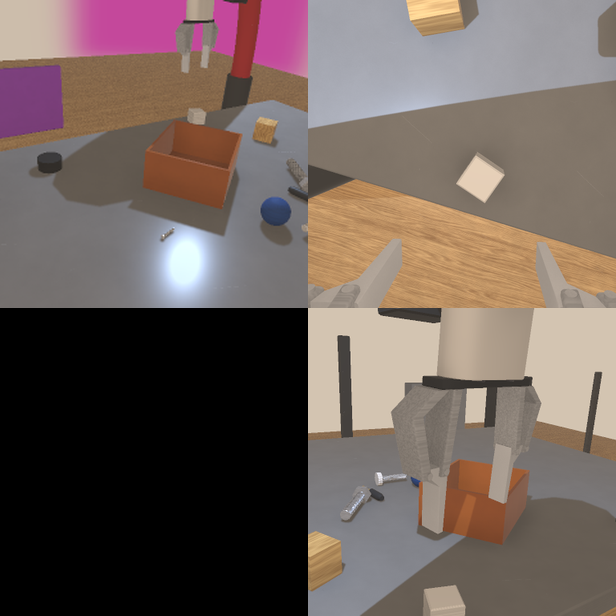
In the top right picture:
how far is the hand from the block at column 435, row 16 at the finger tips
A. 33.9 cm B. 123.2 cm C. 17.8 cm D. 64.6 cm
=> C
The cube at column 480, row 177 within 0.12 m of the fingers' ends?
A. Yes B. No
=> A
